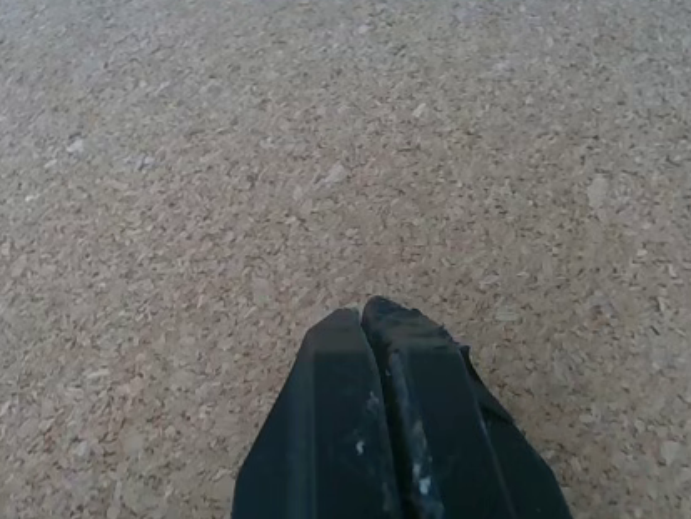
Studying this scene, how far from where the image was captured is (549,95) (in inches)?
5.61

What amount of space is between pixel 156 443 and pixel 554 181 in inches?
3.36

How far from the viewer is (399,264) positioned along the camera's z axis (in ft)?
0.38

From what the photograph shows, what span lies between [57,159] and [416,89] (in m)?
0.08

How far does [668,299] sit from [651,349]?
0.01m

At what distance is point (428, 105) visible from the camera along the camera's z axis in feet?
0.47

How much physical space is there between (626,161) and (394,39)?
64 millimetres

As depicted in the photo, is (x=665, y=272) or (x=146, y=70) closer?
(x=665, y=272)

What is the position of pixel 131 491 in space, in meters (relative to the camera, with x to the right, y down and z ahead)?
(-0.032, 0.034, 0.095)

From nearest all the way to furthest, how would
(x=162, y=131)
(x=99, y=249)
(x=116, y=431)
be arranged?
(x=116, y=431)
(x=99, y=249)
(x=162, y=131)

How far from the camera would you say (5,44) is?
0.18m

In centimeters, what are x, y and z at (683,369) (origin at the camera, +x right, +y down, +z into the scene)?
(5.0, 1.7, 10.0)

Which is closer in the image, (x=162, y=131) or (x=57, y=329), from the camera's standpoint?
(x=57, y=329)

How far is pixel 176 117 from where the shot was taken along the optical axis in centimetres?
15.0

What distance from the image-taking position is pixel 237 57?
0.16 m

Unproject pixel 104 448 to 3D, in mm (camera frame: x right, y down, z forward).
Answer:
(-37, 29, 100)

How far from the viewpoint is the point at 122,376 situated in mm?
108

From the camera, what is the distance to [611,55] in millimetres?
149

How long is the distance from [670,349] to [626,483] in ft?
0.08

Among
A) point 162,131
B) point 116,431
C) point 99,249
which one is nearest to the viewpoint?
point 116,431

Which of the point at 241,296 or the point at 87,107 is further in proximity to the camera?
the point at 87,107

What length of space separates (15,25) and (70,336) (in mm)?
119

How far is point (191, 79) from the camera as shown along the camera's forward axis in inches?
6.28
